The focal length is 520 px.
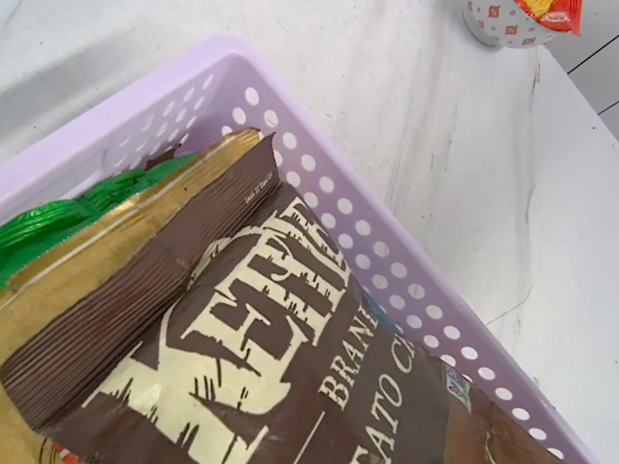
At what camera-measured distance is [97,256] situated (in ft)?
0.64

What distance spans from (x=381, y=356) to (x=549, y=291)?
323 mm

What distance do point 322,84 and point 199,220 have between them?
0.23 meters

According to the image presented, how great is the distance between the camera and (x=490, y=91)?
1.803 ft

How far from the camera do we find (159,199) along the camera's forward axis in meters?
0.23

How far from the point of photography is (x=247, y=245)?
0.21 m

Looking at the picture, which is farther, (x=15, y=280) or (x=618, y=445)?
(x=618, y=445)

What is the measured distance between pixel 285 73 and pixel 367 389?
27.6 centimetres

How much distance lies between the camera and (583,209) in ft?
1.83

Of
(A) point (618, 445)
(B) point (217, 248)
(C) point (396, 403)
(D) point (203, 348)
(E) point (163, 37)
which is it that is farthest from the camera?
(A) point (618, 445)

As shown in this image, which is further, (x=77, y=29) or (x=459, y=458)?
(x=77, y=29)

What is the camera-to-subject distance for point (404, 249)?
286 millimetres

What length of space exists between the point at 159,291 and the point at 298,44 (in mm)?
291

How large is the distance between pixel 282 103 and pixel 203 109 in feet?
0.15

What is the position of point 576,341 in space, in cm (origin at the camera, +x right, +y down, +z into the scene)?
(21.8, 9.0, 47.3)

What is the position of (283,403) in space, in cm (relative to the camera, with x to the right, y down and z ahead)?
(-0.9, 5.3, 16.6)

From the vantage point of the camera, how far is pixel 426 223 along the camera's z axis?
16.88 inches

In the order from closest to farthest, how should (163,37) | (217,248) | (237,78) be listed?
1. (217,248)
2. (237,78)
3. (163,37)

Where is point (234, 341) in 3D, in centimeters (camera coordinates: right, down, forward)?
(-2.6, 3.5, 17.2)

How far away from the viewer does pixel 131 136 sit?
0.776 ft

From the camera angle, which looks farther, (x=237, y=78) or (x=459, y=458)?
(x=237, y=78)

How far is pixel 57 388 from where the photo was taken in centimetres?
14.2

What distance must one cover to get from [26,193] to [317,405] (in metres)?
0.13
